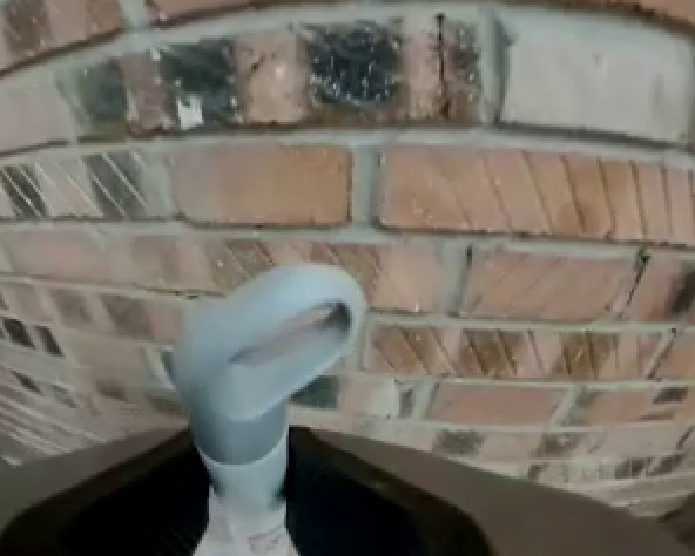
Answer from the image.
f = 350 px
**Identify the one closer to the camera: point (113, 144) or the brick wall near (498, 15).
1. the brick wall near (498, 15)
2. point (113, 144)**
1

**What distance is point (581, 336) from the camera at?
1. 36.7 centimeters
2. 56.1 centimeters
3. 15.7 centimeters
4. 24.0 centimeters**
4

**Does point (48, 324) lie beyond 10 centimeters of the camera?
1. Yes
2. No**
1

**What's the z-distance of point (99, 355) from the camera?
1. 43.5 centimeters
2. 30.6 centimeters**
2

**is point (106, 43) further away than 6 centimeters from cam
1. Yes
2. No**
1

